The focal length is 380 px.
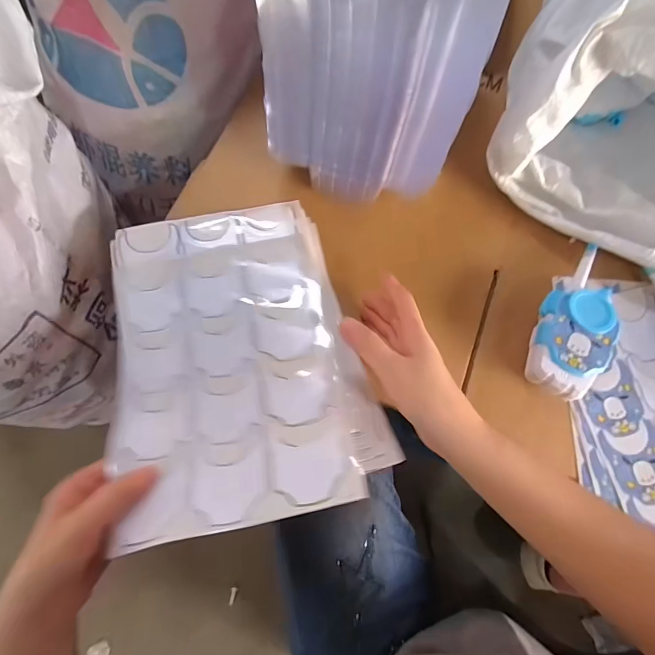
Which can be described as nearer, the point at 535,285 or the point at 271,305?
the point at 271,305

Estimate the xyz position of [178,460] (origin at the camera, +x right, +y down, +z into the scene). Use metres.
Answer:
(-0.117, 0.105, 0.297)

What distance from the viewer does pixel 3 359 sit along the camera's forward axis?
1.206 feet

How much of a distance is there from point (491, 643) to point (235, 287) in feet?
1.27

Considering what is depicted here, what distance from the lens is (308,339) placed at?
34.8 cm

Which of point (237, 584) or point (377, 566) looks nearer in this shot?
point (377, 566)

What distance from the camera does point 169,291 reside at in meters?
0.37

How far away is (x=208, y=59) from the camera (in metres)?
0.43

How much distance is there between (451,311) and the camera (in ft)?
1.28

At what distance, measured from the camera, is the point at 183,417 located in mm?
321

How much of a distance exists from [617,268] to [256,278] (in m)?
0.39

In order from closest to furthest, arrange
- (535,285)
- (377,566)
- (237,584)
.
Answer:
1. (377,566)
2. (535,285)
3. (237,584)

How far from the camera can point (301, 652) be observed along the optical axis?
0.36 meters

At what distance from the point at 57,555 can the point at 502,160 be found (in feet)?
1.66

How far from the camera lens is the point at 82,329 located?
449 mm

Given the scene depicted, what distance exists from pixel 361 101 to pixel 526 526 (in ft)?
1.12

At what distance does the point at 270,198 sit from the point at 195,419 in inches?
9.75

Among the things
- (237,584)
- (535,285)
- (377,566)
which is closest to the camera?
(377,566)

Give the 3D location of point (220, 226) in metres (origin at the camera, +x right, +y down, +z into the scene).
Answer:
(-0.112, -0.105, 0.394)

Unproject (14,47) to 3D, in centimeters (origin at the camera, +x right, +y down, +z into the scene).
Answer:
(-25.9, -23.2, 31.3)

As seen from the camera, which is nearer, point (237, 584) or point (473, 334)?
point (473, 334)

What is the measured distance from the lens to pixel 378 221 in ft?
1.32

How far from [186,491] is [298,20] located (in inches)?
13.86
